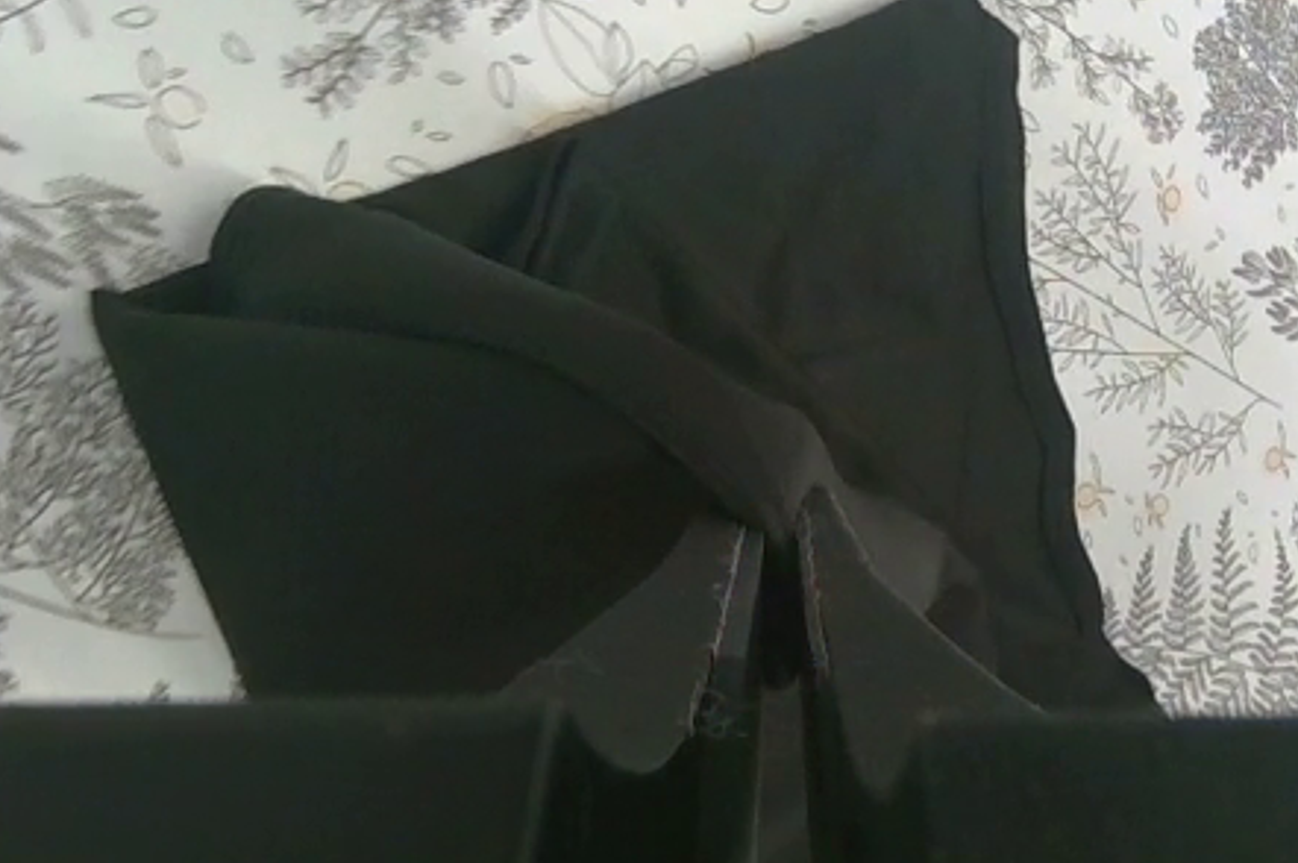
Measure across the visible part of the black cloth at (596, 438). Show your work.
Actual span ≈ 22.9 cm
Opposite edges: (177, 526), (1045, 345)
Apparent span = √((1045 - 177)² + (526 - 345)²) = 887 px
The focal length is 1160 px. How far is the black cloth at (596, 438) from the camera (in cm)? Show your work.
Depth = focal length × actual span / apparent span = 1160 × 22.9 / 887 = 29.9 cm
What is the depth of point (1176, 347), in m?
0.369
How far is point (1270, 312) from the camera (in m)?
0.389
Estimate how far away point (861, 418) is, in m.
0.311
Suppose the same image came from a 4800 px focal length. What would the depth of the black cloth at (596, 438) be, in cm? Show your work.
Depth = focal length × actual span / apparent span = 4800 × 22.9 / 887 = 123.9 cm
